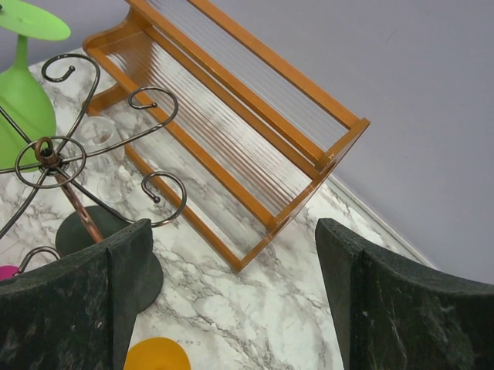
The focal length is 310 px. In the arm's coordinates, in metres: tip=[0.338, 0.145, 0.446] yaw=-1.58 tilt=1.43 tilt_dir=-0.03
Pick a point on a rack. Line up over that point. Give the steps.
Rack: pixel (48, 153)
Going straight down, the gripper lands at: (192, 328)
Error right in the picture ≈ -0.147 m
Error up in the picture ≈ 0.100 m
Picture right, in the arm's axes = (cos(yaw), sin(yaw)) = (cos(-1.58), sin(-1.58)) = (-0.009, -1.000)
Picture up, in the arm's axes = (-sin(yaw), cos(yaw)) = (1.000, -0.009)
Move = error right · picture right + error up · picture up = -0.147 · (-0.009, -1.000) + 0.100 · (1.000, -0.009) = (0.101, 0.146) m
Goal = tip + move = (0.338, 0.145) + (0.101, 0.146) = (0.439, 0.291) m
Length of the move = √(0.101² + 0.146²) = 0.178 m
Lined up before moving (within 0.02 m)? 0.178 ≥ 0.02, so no
